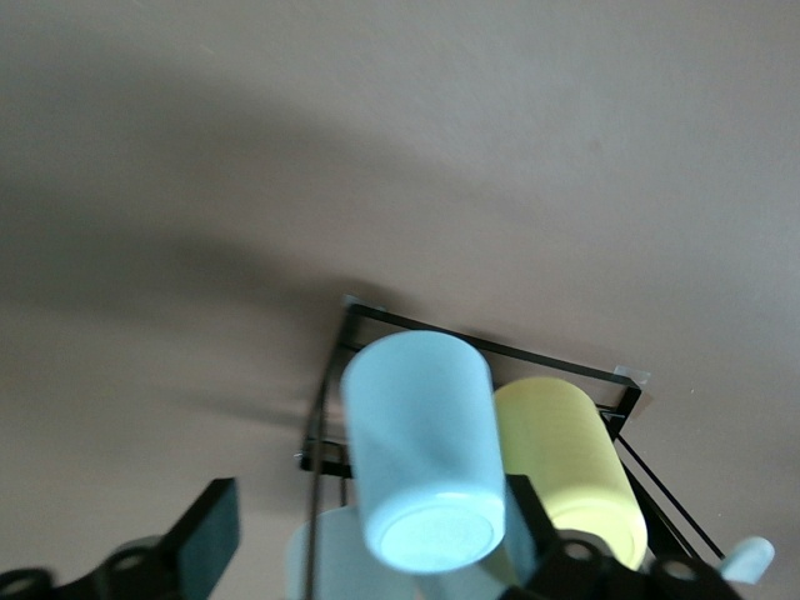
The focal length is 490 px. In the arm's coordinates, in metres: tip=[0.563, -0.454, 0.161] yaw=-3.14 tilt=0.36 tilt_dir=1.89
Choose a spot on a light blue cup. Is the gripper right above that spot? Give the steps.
Light blue cup: pixel (419, 451)
Spot straight below the gripper: (364, 383)
Error right in the image ~ 0.019 m
Error up in the image ~ -0.008 m
Image right, in the arm's axes = (cos(yaw), sin(yaw)) = (cos(-3.14), sin(-3.14)) = (-1.000, -0.002)
Image up, in the arm's axes = (-sin(yaw), cos(yaw)) = (0.002, -1.000)
Move = error right * image right + error up * image up = 0.019 * (-1.000, -0.002) + (-0.008) * (0.002, -1.000) = (-0.019, 0.008) m
Target = tip + move = (0.563, -0.454) + (-0.019, 0.008) = (0.544, -0.446) m
Distance to move = sqrt((-0.019)**2 + 0.008**2) = 0.021 m
Lined up (within 0.02 m)? 0.021 >= 0.02, so no
